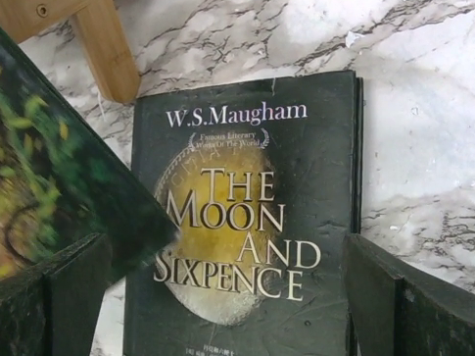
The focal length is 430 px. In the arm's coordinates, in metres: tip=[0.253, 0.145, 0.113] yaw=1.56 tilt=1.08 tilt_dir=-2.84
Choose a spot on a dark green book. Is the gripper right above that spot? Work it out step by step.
Dark green book: at (240, 353)
Where the gripper would land: (308, 240)
Error right in the picture ≈ -0.042 m
Error up in the picture ≈ -0.062 m
Picture right, in the arm's axes = (cos(yaw), sin(yaw)) = (cos(1.56), sin(1.56)) = (0.011, 1.000)
Picture up, in the arm's axes = (-sin(yaw), cos(yaw)) = (-1.000, 0.011)
Move = error right × picture right + error up × picture up = -0.042 × (0.011, 1.000) + (-0.062) × (-1.000, 0.011) = (0.062, -0.043) m
Target = tip + move = (0.253, 0.145) + (0.062, -0.043) = (0.315, 0.102) m
Distance to move = √(0.062² + (-0.043)²) = 0.075 m
Lined up (within 0.02 m)? 0.075 ≥ 0.02, so no
